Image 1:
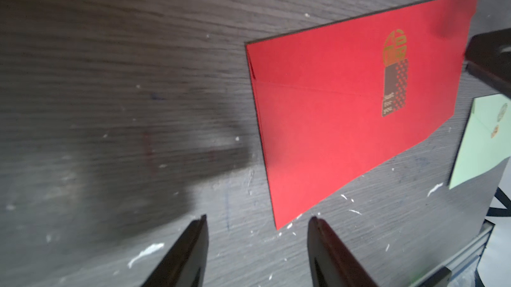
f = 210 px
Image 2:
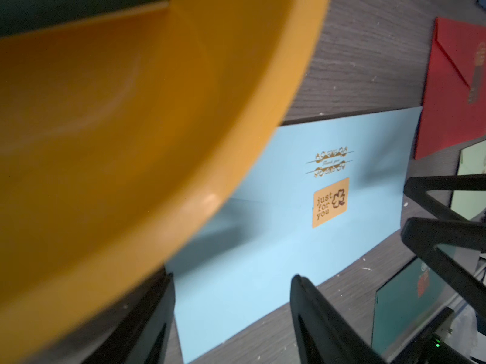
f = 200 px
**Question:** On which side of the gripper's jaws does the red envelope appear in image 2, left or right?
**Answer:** right

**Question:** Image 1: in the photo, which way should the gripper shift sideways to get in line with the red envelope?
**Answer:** right

